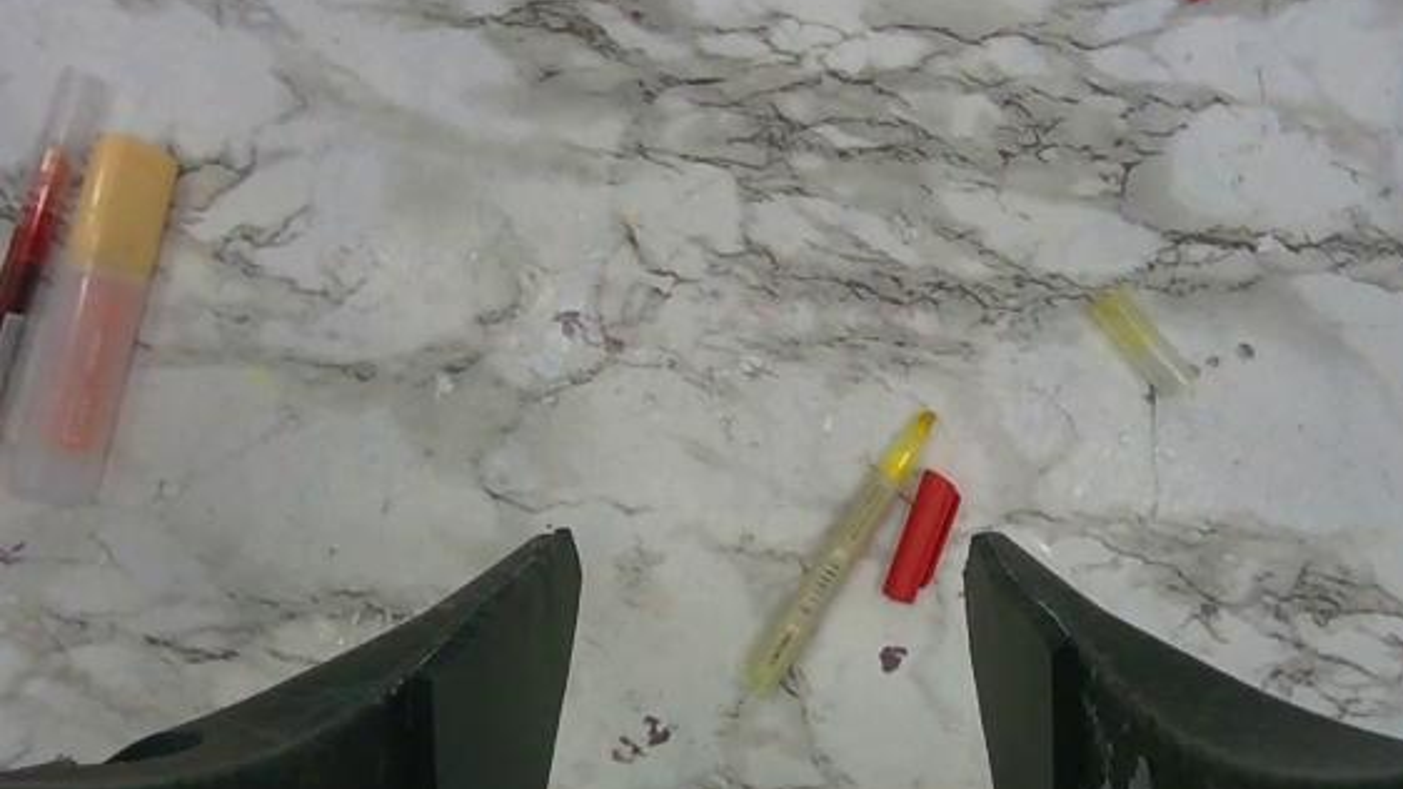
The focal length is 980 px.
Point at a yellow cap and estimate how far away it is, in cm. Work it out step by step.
Position in the image: (131, 181)
Opposite edges: (107, 271), (139, 142)
Span in the image = √((139 - 107)² + (271 - 142)²) = 133 px
Real span ≈ 4.3 cm
Distance from the camera = focal length × real span / span in the image = 980 × 4.3 / 133 = 31.7 cm
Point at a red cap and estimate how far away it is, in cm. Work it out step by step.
Position in the image: (934, 505)
Opposite edges: (902, 599), (945, 477)
Span in the image = √((945 - 902)² + (599 - 477)²) = 129 px
Real span ≈ 4.1 cm
Distance from the camera = focal length × real span / span in the image = 980 × 4.1 / 129 = 31.1 cm
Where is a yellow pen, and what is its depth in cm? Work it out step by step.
Position in the image: (812, 597)
Opposite edges: (753, 690), (931, 413)
Span in the image = √((931 - 753)² + (690 - 413)²) = 329 px
Real span ≈ 10.5 cm
Distance from the camera = focal length × real span / span in the image = 980 × 10.5 / 329 = 31.3 cm
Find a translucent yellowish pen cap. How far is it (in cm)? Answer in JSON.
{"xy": [902, 460], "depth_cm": 31.4}
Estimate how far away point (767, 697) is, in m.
0.313
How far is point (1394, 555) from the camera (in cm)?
31.9
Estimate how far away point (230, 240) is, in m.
0.325
